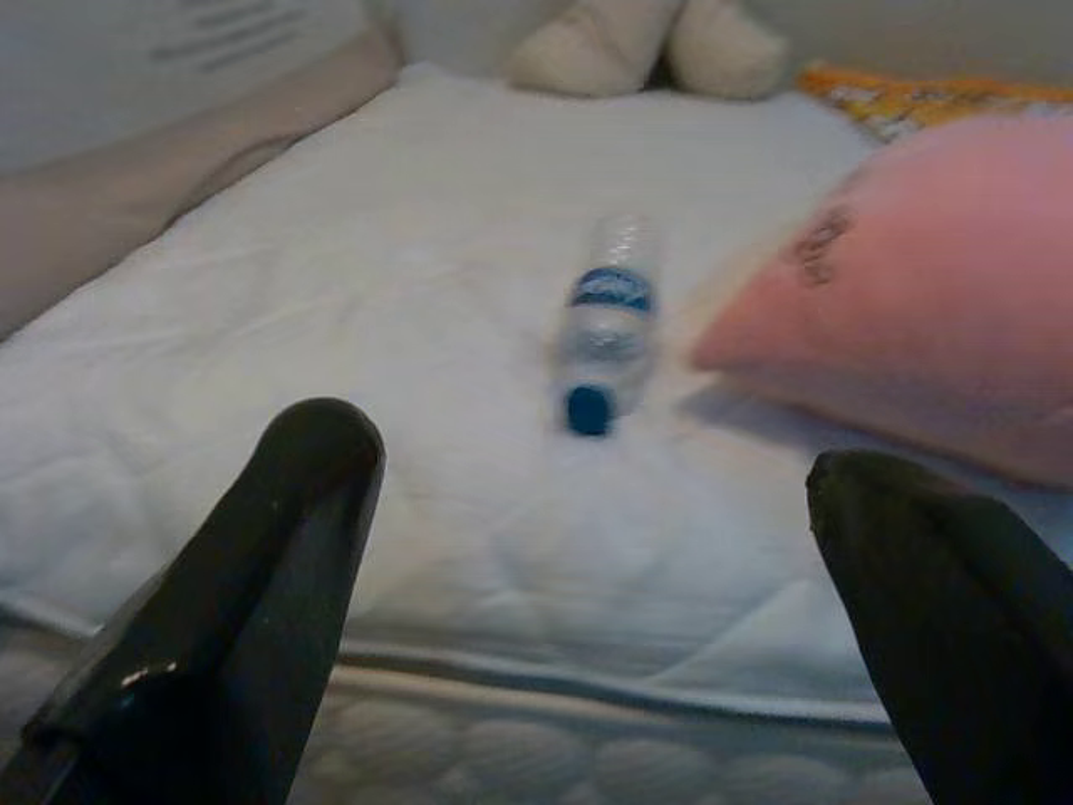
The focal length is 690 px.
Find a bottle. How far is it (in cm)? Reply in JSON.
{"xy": [604, 321], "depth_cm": 41.3}
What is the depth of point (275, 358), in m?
0.437
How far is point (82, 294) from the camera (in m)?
0.495
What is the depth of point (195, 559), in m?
0.065
